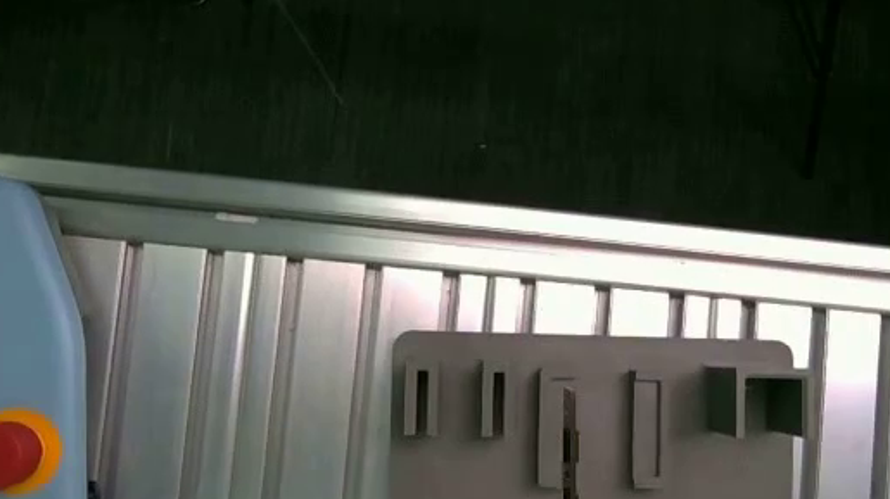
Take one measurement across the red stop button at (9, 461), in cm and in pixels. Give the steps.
Actual size: about 2.7 cm
Edges: (9, 422), (9, 487)
Size in pixels = 487 - 422 = 65 px
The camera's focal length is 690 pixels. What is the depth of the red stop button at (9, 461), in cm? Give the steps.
Depth = focal length * actual size / size in pixels = 690 * 2.7 / 65 = 28.7 cm
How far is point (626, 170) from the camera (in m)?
1.179
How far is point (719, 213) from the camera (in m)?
1.188
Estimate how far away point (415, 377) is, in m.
0.322
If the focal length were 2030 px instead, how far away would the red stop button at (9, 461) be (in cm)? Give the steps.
Depth = focal length * actual size / size in pixels = 2030 * 2.7 / 65 = 84.3 cm
